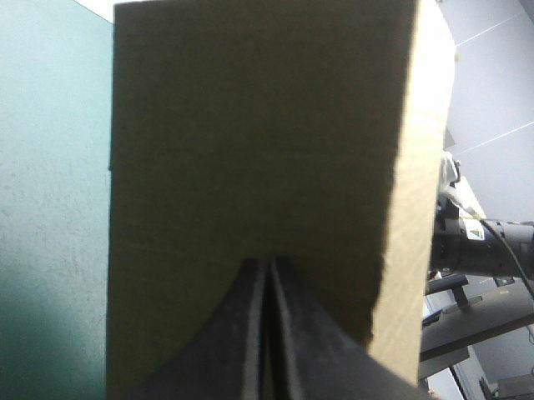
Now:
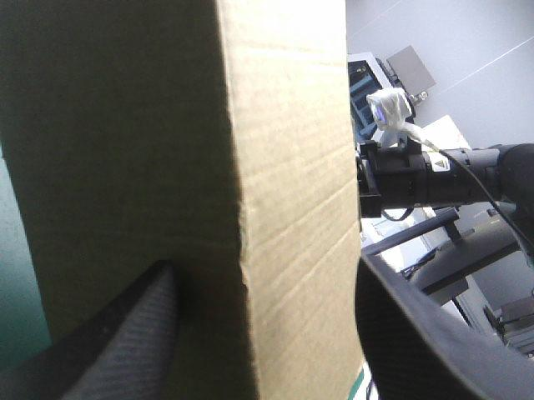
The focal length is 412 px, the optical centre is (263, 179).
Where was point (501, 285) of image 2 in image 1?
[501, 359]
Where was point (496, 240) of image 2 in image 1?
[506, 311]
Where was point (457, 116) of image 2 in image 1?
[473, 179]
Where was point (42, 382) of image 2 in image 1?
on the gripper
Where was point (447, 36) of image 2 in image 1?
[471, 100]
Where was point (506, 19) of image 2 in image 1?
[531, 92]
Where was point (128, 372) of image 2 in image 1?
on the gripper
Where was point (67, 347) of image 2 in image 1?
on the gripper
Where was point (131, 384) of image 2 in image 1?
on the gripper
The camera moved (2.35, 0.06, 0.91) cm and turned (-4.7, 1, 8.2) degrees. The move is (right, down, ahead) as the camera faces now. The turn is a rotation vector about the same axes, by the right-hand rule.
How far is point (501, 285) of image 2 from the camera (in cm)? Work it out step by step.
Same point in image 1: (501, 359)
Lens distortion: small
Corrected for the turn = (501, 359) rotated by (4.7, -1, -8.2) degrees = (505, 285)
Parallax in x = 505 − 501 = 4 px, too small to triangulate
Depth ≈ 257.1 cm
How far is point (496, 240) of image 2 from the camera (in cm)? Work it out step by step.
Same point in image 1: (506, 311)
Lens distortion: small
Corrected for the turn = (506, 311) rotated by (4.7, -1, -8.2) degrees = (505, 239)
Parallax in x = 505 − 496 = 9 px, too small to triangulate
Depth ≈ 93.3 cm
